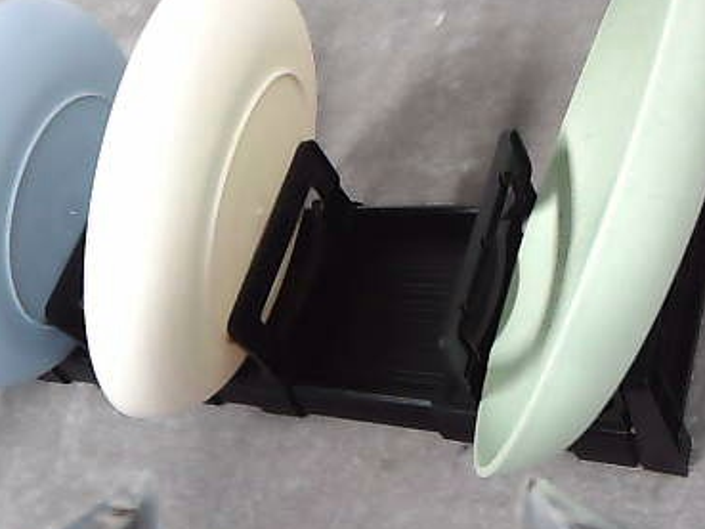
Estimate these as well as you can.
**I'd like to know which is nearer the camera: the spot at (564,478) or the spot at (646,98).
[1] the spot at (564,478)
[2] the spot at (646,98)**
2

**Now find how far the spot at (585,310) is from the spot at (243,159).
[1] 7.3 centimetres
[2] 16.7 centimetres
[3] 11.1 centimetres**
2

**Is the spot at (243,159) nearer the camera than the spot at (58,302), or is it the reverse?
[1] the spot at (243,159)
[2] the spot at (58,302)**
1

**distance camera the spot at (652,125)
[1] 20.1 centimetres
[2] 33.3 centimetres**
1

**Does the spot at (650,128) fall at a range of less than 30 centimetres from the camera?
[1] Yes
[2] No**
1

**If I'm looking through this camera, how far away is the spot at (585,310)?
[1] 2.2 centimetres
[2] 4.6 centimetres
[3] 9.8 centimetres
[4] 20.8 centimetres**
4

